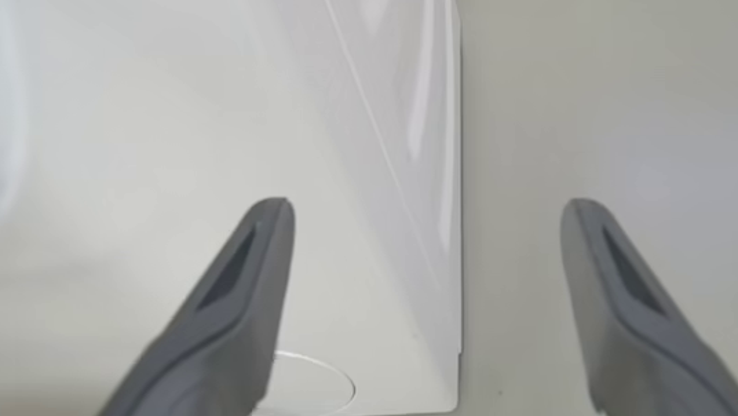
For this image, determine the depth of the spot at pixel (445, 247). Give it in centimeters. Looks like 42.7 centimeters.
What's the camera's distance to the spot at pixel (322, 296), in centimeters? Looks like 31.7 centimeters.
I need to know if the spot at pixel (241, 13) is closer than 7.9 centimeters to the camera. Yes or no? no
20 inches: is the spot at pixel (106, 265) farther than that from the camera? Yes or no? no
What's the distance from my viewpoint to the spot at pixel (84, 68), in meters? The camera is 0.215 meters from the spot at pixel (84, 68).
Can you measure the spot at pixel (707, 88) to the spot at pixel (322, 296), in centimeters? About 39.9 centimeters apart.
